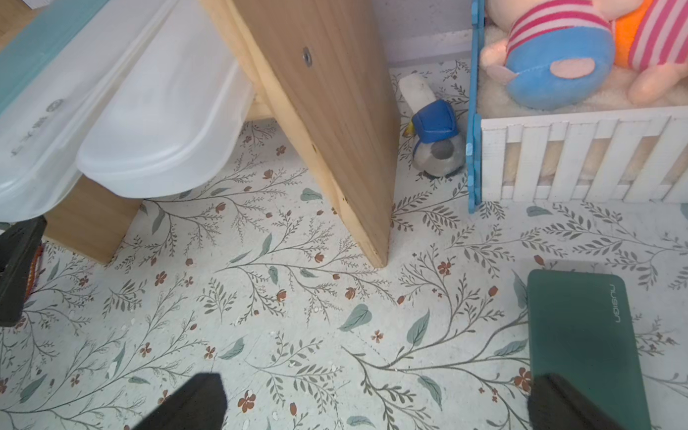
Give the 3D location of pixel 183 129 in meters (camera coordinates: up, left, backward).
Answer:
(0.034, 0.067, -0.149)

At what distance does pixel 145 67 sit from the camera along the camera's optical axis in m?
0.187

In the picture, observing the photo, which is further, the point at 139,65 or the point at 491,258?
the point at 491,258

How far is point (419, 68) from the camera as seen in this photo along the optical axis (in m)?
0.471

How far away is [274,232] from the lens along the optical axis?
1.354 feet

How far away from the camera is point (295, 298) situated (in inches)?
14.10

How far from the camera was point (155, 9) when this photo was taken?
0.764ft

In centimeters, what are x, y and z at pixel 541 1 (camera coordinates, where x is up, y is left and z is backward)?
(17.1, -17.1, -26.4)

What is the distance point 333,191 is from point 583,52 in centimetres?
22.1

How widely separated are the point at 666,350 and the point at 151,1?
0.441m

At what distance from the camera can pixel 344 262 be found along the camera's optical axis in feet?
1.172

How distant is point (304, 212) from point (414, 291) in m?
0.165

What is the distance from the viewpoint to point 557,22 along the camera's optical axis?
25.1 centimetres

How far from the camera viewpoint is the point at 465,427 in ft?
0.821

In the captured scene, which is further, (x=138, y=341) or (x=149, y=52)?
(x=138, y=341)

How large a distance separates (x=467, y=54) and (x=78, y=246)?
0.572 m

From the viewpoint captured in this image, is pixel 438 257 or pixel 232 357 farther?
pixel 232 357

